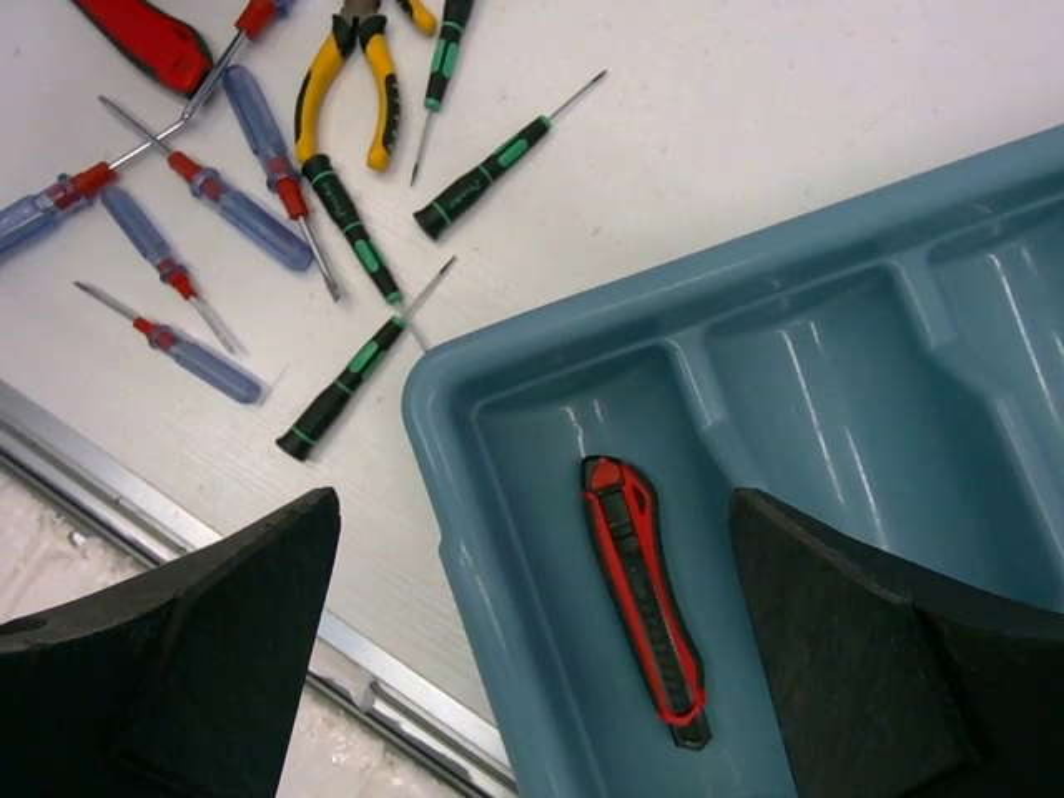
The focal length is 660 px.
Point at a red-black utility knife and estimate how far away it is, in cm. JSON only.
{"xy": [645, 599], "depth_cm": 33.6}
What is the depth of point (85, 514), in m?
0.37
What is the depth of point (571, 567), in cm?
34.8
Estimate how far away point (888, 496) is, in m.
0.34
